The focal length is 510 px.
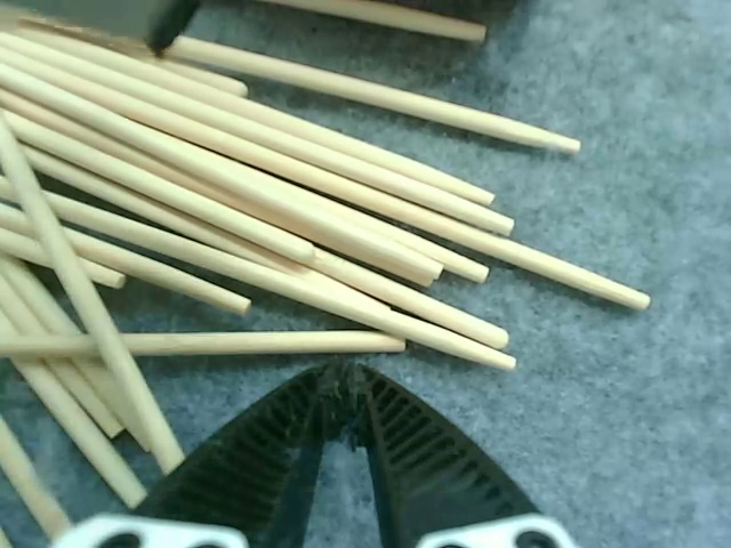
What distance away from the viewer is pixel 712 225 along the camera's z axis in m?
0.145

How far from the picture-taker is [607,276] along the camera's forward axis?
0.142m

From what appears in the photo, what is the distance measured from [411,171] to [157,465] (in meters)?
0.099

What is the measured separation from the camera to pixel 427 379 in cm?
13.6

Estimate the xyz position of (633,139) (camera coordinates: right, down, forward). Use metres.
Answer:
(0.073, -0.039, 0.148)

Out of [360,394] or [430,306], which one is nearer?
[360,394]

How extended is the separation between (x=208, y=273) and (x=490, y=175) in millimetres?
82

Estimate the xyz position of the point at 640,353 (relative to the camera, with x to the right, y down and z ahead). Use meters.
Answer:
(0.070, 0.021, 0.139)

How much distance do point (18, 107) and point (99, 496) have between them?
0.330 feet

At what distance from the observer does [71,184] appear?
13.3cm

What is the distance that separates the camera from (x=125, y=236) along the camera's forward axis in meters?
0.130

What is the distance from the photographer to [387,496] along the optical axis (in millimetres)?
82

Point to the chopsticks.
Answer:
[251,206]

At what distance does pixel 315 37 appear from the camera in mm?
149

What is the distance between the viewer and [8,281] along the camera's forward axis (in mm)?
130

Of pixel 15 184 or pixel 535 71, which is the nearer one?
pixel 15 184
